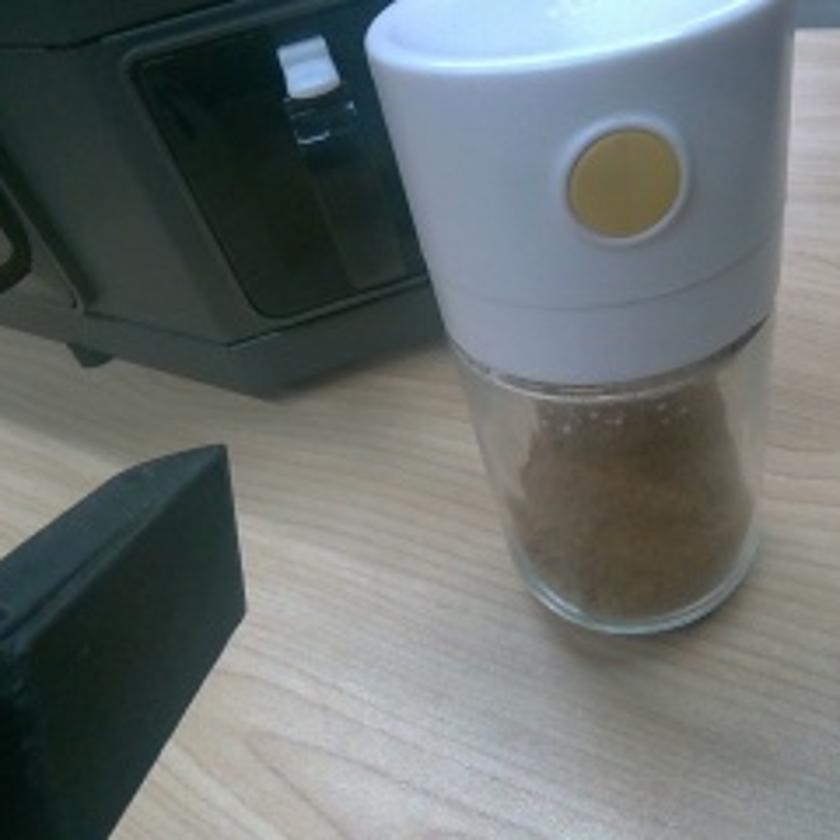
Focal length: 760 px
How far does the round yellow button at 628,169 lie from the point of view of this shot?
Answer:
About 9 cm from the camera.
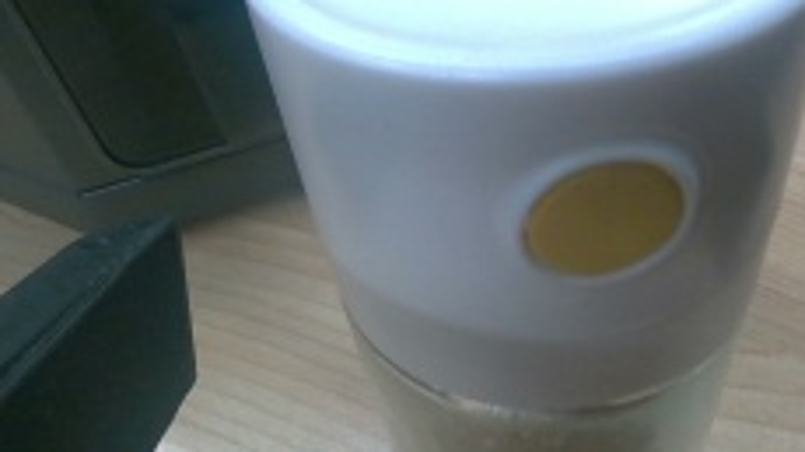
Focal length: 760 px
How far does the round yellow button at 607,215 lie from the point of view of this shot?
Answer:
About 7 cm from the camera.
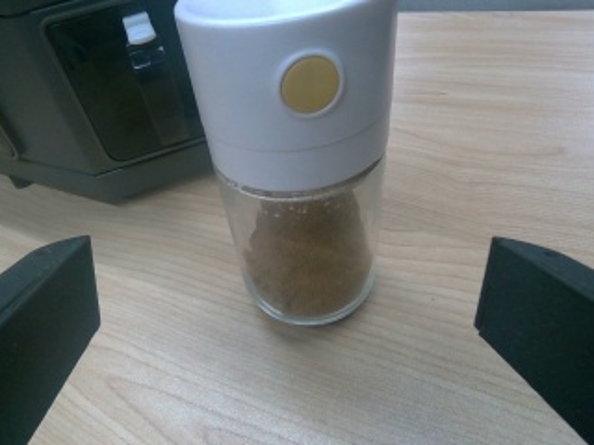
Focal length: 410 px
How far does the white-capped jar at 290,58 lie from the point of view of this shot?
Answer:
About 9 cm from the camera.
